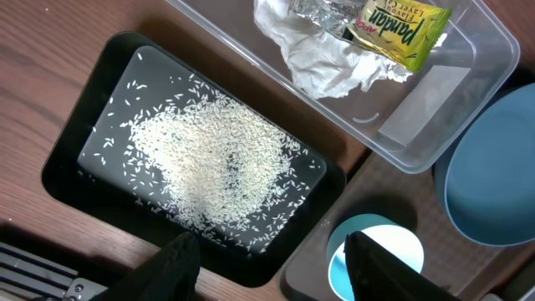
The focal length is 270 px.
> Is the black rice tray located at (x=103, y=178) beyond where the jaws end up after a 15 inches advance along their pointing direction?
No
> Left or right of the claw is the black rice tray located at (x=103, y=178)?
Left, judging by the image.
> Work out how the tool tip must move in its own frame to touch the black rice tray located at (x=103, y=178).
It's 7.4 inches left, 3.6 inches down and 7.5 inches forward.
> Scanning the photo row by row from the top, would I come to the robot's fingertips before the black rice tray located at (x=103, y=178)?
No.
